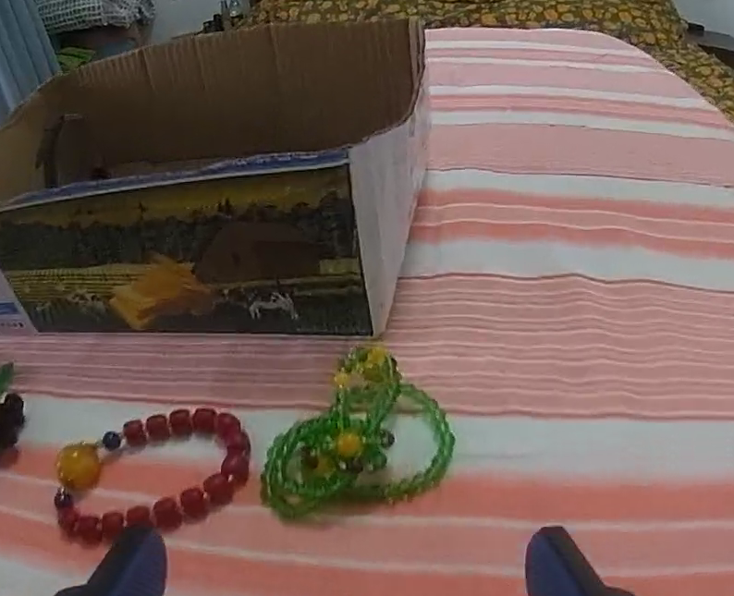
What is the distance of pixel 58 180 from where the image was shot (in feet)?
1.17

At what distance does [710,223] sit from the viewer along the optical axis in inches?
11.48

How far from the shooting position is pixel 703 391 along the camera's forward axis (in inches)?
7.85

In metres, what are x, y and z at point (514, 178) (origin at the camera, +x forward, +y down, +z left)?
(0.343, -0.076, -0.092)

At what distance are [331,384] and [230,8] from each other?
102.32 inches

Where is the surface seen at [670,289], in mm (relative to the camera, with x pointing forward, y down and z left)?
(249, -8, -147)

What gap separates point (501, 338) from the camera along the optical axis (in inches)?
9.27

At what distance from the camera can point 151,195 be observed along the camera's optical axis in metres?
0.21

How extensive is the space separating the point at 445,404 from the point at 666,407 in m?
0.09

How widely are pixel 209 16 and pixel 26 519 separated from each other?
268.1 centimetres

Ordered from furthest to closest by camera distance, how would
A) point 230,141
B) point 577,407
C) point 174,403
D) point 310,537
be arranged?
point 230,141, point 174,403, point 577,407, point 310,537

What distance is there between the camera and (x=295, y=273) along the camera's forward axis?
0.23m

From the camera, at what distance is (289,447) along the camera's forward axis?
0.19 m

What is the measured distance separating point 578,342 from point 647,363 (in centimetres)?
3.1

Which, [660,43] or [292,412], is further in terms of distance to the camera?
[660,43]

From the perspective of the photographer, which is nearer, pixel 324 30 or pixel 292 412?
pixel 292 412

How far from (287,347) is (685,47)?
7.023 feet

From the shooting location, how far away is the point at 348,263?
220 mm

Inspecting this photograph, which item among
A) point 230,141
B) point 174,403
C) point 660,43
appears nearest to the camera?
point 174,403

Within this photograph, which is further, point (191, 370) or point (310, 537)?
point (191, 370)

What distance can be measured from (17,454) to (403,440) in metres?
0.17

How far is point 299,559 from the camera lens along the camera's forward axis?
0.17 m

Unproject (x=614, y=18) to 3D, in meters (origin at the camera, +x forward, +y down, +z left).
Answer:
(1.796, -1.066, -0.915)
